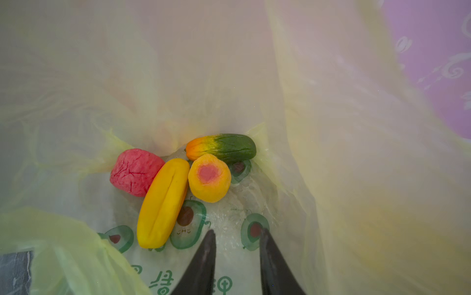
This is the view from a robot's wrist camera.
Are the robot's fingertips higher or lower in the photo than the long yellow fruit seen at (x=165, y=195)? lower
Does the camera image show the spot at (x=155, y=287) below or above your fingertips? below
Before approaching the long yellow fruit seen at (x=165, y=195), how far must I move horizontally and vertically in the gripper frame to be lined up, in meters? left: 0.099 m / down: 0.079 m
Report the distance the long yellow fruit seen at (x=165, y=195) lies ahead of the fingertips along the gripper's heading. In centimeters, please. 11.8 cm
